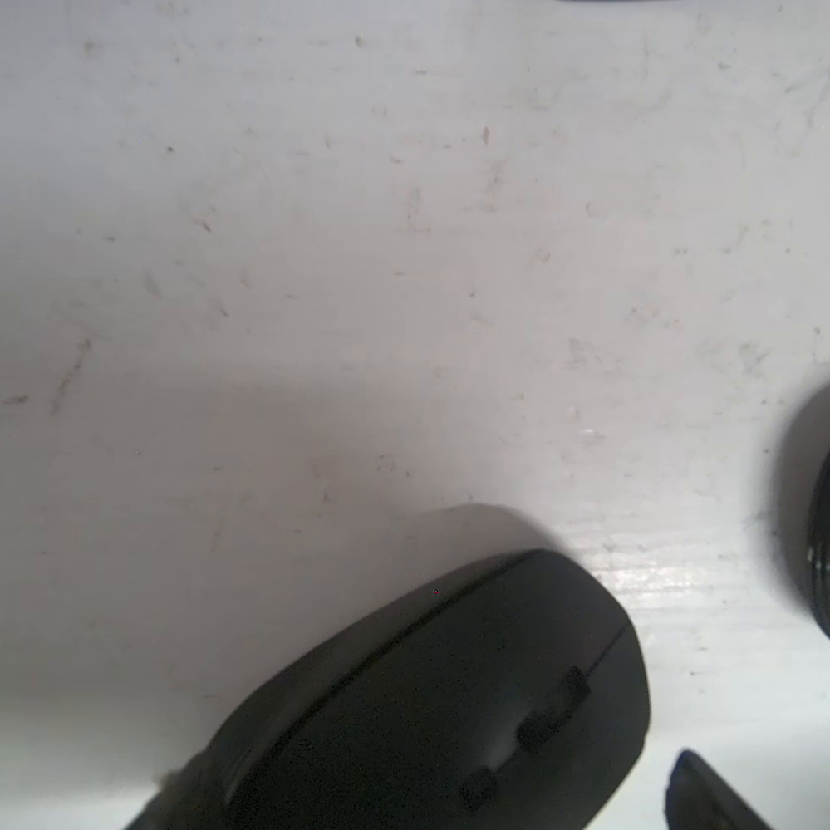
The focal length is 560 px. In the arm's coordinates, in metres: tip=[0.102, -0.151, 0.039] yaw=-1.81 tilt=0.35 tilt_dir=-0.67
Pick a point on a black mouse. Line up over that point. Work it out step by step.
Black mouse: pixel (425, 757)
Spot straight below the gripper: (435, 749)
Gap right in the picture ≈ -0.002 m
Gap up in the picture ≈ -0.001 m
Picture right, in the arm's axes = (cos(yaw), sin(yaw)) = (cos(-1.81), sin(-1.81)) = (-0.237, -0.972)
Picture up, in the arm's axes = (-sin(yaw), cos(yaw)) = (0.972, -0.237)
Move = gap right × picture right + gap up × picture up = -0.002 × (-0.237, -0.972) + (-0.001) × (0.972, -0.237) = (0.000, 0.002) m
New position = tip + move = (0.102, -0.151) + (0.000, 0.002) = (0.102, -0.149) m
Distance to move = √(0.000² + 0.002²) = 0.002 m
Lined up already (within 0.02 m)? 0.002 < 0.02, so yes
